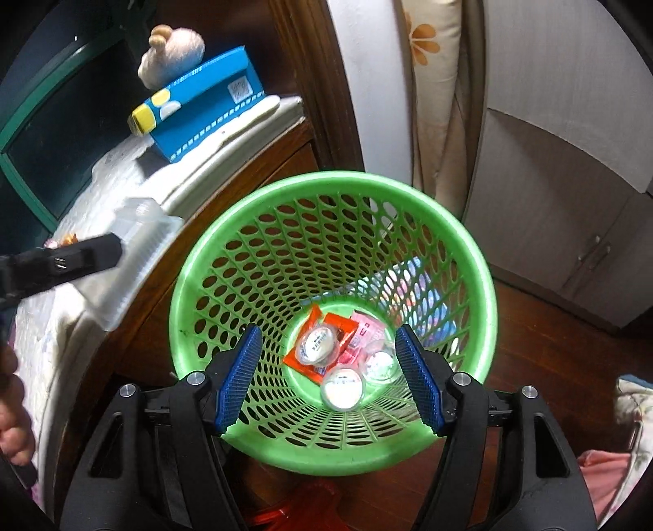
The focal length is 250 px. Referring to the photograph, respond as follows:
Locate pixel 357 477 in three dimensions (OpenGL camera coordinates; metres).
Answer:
(0.074, -0.547, -0.468)

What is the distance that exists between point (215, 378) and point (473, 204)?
0.606 meters

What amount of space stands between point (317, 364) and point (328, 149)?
1.064 ft

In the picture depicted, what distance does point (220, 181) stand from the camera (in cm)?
25.2

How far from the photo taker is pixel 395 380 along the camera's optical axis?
0.344 meters

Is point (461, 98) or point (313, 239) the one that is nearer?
point (313, 239)

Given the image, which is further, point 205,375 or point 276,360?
point 276,360

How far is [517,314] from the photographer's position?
22.77 inches

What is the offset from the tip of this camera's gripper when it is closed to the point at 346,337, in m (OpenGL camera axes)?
(0.027, -0.076, -0.243)

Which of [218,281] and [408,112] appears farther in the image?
[408,112]

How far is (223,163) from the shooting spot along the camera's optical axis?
0.243m

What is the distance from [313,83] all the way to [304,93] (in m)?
0.019

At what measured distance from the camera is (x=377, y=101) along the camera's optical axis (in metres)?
0.429

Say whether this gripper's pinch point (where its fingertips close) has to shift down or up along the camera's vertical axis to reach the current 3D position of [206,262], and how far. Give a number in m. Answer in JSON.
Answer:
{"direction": "up", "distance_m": 0.038}

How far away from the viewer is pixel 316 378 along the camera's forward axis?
0.352 meters

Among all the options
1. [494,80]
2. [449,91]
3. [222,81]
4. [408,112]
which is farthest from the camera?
[408,112]

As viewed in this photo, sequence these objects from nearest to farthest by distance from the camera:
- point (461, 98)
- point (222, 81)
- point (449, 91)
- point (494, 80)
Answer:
1. point (222, 81)
2. point (494, 80)
3. point (449, 91)
4. point (461, 98)

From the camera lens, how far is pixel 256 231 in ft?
0.896

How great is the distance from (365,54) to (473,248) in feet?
1.280

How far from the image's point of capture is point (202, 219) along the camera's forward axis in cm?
25.0

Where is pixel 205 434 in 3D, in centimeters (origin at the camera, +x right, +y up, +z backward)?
(-3.3, -4.6, -5.0)

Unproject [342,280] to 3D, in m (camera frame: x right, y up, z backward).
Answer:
(0.022, -0.026, -0.396)

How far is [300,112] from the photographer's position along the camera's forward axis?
295mm

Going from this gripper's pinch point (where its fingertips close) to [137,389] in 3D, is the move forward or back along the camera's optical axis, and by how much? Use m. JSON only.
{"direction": "back", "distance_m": 0.071}

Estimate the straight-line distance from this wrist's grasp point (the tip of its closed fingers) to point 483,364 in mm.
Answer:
112

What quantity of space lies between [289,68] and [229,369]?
0.329m

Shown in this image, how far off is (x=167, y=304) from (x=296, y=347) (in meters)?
0.204
